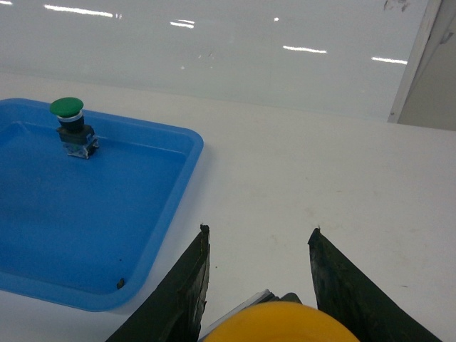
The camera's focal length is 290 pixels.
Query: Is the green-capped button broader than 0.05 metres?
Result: No.
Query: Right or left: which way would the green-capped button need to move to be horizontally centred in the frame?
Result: right
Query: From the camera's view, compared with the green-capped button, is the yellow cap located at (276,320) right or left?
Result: right
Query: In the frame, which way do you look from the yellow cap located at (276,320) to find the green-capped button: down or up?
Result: up
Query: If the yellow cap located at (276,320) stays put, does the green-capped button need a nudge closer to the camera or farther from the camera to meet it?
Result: closer
